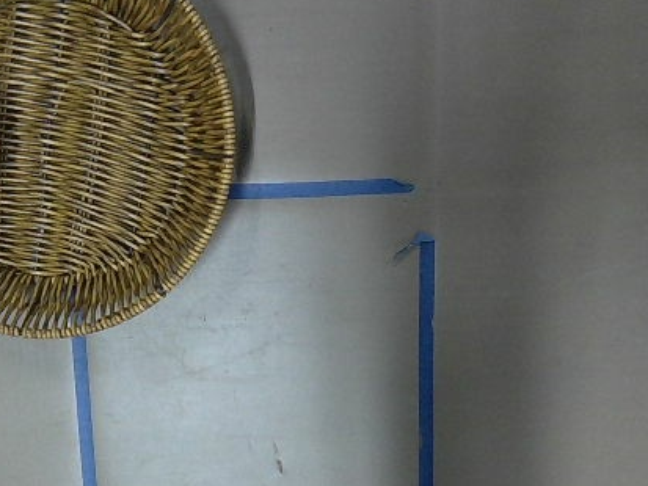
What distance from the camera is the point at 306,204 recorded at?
0.485 meters

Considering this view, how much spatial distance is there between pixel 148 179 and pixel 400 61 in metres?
0.178

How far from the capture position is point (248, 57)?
18.63 inches

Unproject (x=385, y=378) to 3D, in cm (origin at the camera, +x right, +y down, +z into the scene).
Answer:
(4.2, 9.3, 50.0)

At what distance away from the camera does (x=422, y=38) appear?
0.472 m

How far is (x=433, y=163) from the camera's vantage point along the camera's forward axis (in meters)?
0.482

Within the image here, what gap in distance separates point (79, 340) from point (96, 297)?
47mm

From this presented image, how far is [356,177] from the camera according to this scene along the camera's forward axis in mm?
483

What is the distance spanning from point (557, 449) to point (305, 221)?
233 millimetres

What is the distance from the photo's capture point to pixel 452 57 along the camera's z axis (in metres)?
0.473

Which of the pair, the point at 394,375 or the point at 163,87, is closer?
the point at 163,87

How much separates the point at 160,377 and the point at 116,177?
14.0cm

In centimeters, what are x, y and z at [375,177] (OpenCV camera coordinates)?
(3.3, -4.2, 48.3)

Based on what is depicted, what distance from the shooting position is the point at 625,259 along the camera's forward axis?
0.490 m

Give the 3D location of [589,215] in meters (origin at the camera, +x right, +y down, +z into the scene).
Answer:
(0.170, -0.017, 0.486)

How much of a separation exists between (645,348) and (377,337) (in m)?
0.177

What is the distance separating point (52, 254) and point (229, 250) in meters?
0.119

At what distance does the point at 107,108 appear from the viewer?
1.543 feet

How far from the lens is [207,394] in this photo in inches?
19.73

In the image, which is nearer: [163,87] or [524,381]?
[163,87]
